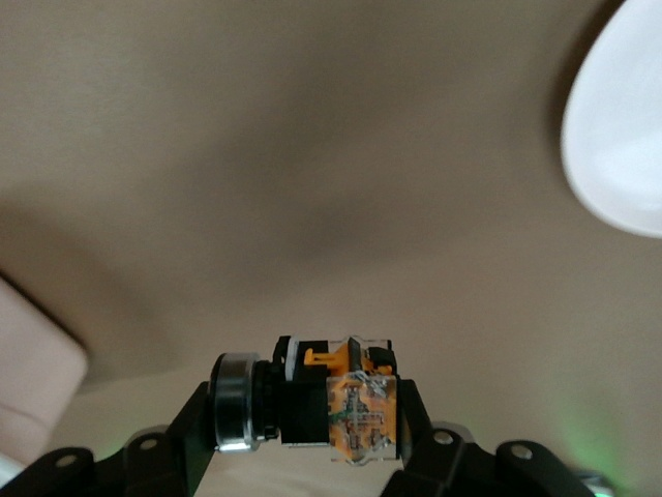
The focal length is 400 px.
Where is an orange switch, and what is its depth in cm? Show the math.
Pixel: (336, 398)
Edge pixels: (341, 344), (378, 458)
Span in the image = √((378 − 341)² + (458 − 344)²) = 120 px
Physical span ≈ 4.1 cm
Depth = focal length × physical span / span in the image = 400 × 4.1 / 120 = 13.7 cm
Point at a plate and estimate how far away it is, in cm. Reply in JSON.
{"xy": [621, 136], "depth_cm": 24.1}
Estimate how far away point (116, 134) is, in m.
0.289
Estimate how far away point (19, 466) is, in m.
0.358
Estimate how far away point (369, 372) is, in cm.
14.3
